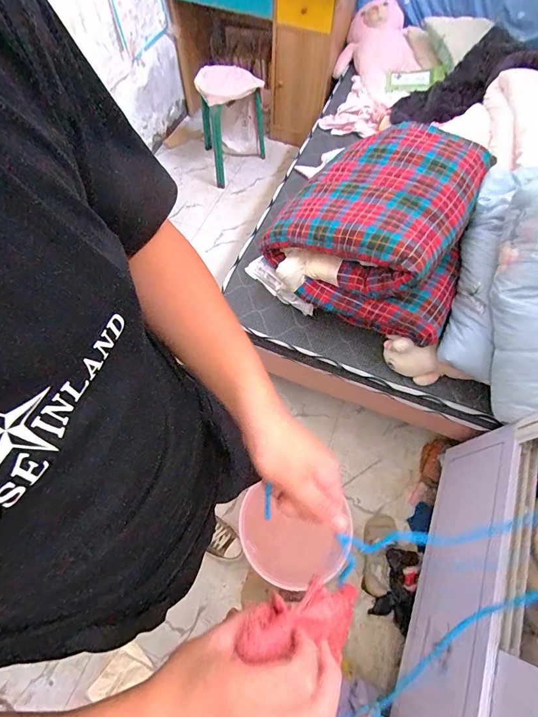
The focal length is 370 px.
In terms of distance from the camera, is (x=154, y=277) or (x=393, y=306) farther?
(x=393, y=306)

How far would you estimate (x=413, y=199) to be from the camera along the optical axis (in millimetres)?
945

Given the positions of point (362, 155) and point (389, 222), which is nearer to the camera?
point (389, 222)

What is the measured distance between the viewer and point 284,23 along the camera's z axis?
1.614m

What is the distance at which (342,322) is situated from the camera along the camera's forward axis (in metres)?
1.151

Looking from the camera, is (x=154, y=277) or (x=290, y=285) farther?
(x=290, y=285)

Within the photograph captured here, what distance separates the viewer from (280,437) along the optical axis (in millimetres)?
343

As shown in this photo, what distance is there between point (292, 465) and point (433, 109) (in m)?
1.792

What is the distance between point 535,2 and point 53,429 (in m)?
2.745

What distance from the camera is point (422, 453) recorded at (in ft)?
4.533

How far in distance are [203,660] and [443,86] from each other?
1.997 m

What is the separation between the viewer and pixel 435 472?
1.322 meters

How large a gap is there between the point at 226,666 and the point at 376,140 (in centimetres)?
121.8

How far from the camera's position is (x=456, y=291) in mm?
1030

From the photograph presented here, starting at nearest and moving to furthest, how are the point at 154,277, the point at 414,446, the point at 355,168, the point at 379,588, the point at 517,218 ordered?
the point at 154,277, the point at 517,218, the point at 355,168, the point at 379,588, the point at 414,446

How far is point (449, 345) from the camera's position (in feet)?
3.296

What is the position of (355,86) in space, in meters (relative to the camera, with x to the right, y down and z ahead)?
(0.388, -1.218, 1.643)

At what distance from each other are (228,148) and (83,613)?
215.0 centimetres

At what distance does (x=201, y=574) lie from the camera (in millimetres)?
1210

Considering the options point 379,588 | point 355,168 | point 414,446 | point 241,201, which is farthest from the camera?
point 241,201

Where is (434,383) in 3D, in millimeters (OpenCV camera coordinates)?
(478, 72, 1064)

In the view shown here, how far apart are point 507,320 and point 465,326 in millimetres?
99

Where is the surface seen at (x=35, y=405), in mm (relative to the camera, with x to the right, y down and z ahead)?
(-135, 27, 214)
